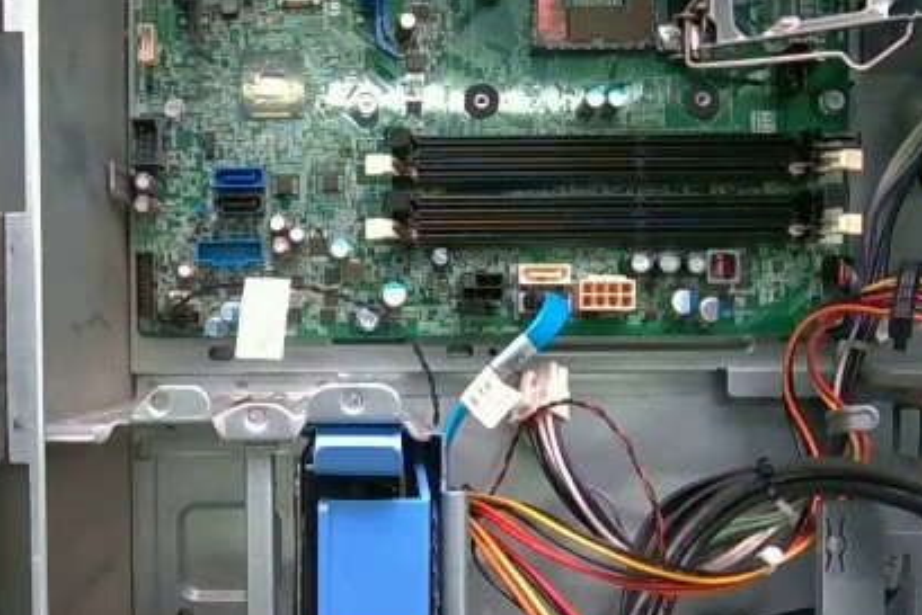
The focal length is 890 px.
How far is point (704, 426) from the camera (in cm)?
31.6
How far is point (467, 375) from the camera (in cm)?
31.8
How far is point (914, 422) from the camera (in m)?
0.27
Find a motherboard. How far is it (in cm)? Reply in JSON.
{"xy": [420, 102], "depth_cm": 30.4}
